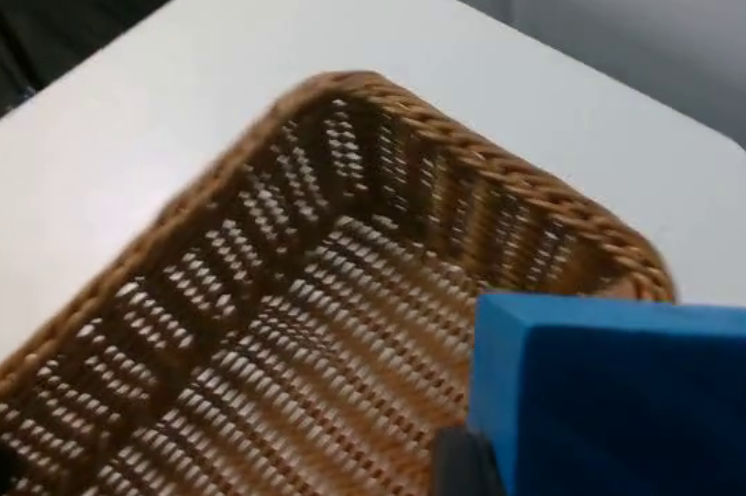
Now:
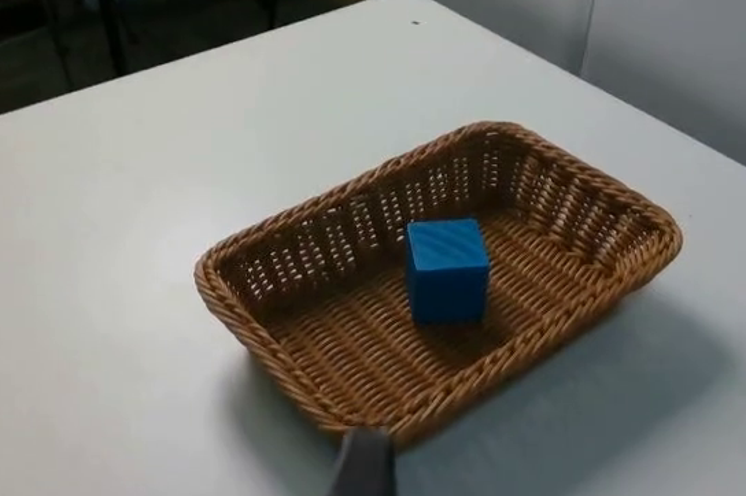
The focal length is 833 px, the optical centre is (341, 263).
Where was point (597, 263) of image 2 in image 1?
hidden
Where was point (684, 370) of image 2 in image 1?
hidden
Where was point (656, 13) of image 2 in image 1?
out of view
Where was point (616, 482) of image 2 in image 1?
out of view
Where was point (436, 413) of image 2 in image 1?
out of view
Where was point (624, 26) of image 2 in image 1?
out of view
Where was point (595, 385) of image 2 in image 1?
hidden
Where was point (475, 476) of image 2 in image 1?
out of view
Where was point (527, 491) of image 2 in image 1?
out of view
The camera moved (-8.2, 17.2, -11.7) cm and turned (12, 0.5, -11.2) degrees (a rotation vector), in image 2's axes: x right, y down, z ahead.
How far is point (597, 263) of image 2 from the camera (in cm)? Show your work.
Same point in image 1: hidden, so can't triangulate
Depth ≈ 62.5 cm
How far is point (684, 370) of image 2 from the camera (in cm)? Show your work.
Same point in image 1: hidden, so can't triangulate
Depth ≈ 56.4 cm
